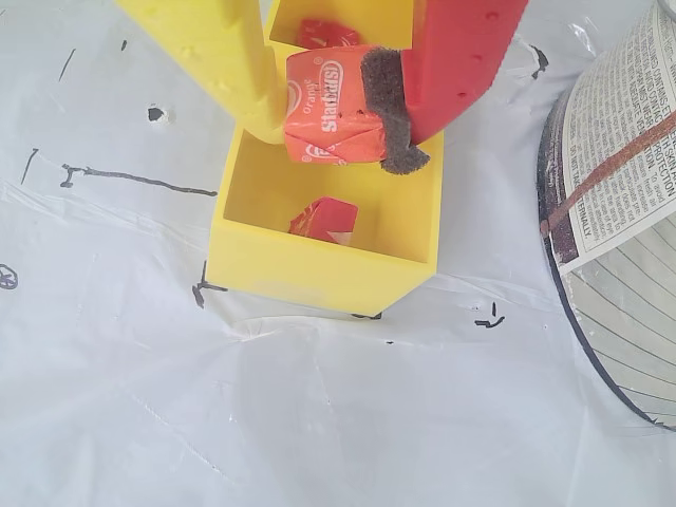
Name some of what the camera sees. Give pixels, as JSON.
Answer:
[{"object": "box", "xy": [316, 269]}, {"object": "single orange-red candy", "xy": [326, 106]}, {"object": "printed label", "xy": [623, 201]}]

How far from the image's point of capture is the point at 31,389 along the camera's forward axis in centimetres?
13.5
